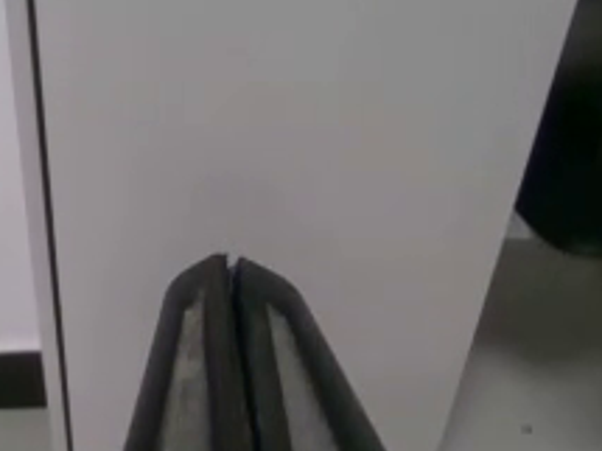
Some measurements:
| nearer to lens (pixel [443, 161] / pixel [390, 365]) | pixel [443, 161] |
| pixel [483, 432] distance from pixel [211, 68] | 42.3 cm |
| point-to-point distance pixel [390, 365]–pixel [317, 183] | 13.7 cm |
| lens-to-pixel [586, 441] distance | 72.1 cm |
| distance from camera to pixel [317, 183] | 45.1 cm |
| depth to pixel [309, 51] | 41.2 cm |
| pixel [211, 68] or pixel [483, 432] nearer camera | pixel [211, 68] |
